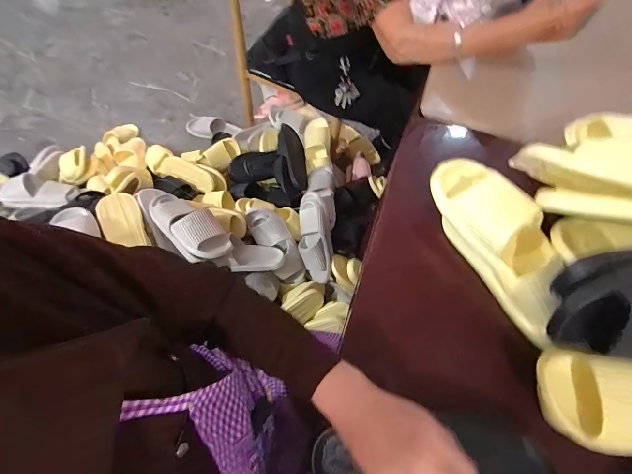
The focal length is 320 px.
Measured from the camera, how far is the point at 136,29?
179.5 centimetres

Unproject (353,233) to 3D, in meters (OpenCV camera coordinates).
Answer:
(0.121, -0.012, 1.034)

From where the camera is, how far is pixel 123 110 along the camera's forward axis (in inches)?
62.83

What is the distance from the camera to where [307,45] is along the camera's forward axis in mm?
947

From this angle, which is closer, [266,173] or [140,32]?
[266,173]

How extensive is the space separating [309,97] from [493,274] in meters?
0.887

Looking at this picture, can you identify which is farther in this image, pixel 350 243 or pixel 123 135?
pixel 123 135

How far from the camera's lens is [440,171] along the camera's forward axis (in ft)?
1.496

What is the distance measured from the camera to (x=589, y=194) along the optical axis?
389mm

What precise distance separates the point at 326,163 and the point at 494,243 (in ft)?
2.853

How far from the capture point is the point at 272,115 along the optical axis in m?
1.372

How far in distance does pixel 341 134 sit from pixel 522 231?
3.740ft

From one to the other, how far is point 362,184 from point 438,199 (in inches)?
33.13

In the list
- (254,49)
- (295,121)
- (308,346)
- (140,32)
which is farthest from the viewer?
(140,32)

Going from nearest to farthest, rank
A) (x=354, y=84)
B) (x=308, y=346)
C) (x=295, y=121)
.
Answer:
(x=308, y=346) → (x=354, y=84) → (x=295, y=121)

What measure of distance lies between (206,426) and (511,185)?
46.7 centimetres

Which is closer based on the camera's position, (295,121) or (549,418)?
(549,418)

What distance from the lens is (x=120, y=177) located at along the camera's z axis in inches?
42.06

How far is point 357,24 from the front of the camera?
0.845 meters

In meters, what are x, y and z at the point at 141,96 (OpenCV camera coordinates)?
(-0.883, -0.709, 1.590)

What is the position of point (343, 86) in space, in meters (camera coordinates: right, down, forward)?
(0.085, -0.460, 0.962)

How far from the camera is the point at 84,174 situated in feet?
4.130

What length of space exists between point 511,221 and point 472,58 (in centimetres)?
40.9
